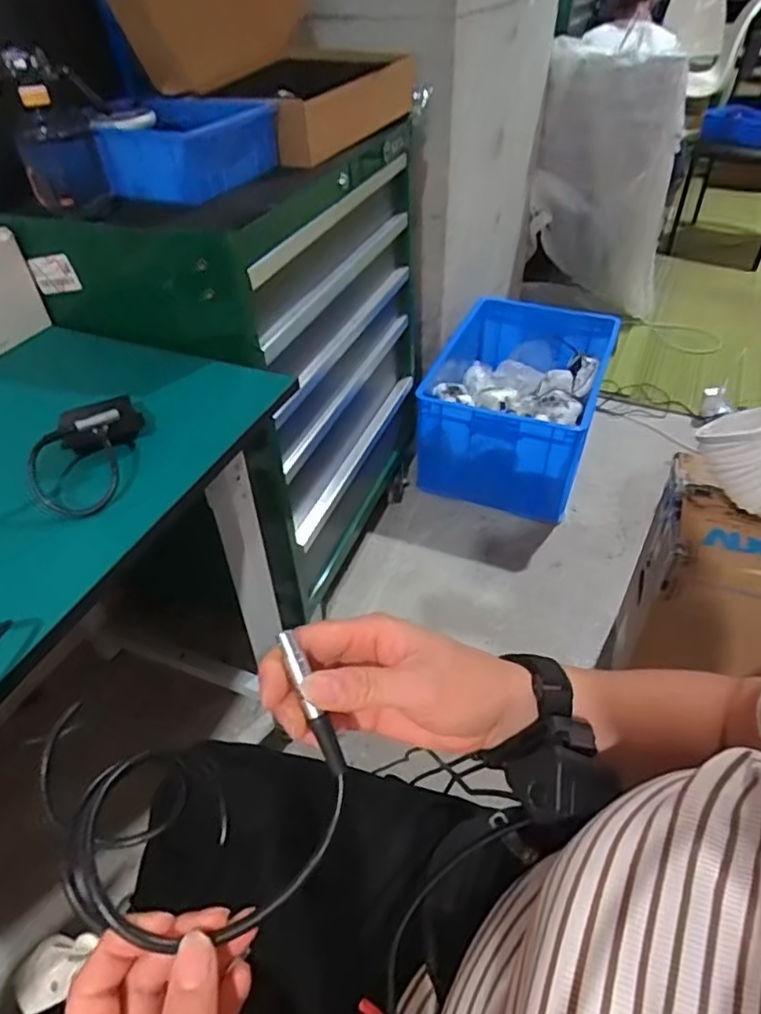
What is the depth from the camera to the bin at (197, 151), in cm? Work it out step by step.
Edges: (97, 149), (278, 149)
True span across the view: about 25.3 cm
Span in the image = 278 - 97 = 181 px
Focal length: about 610 px
Distance = focal length * true span / span in the image = 610 * 25.3 / 181 = 85.3 cm
